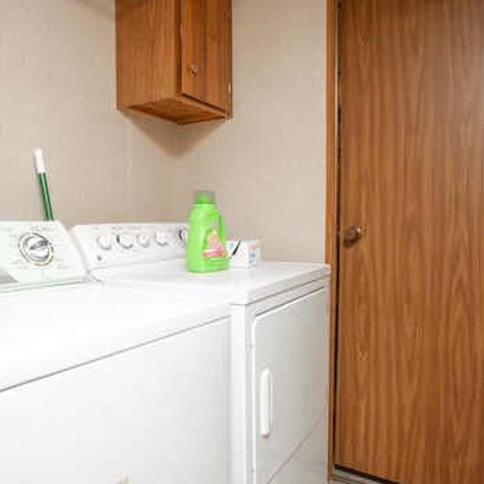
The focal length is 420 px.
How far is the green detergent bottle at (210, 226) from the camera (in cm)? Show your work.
Edges: (202, 190), (208, 272)
Physical size ~ 30.3 cm
Apparent size = sqrt((208 - 202)**2 + (272 - 190)**2) = 82 px
Distance from the camera = focal length * physical size / apparent size = 420 * 30.3 / 82 = 155.2 cm
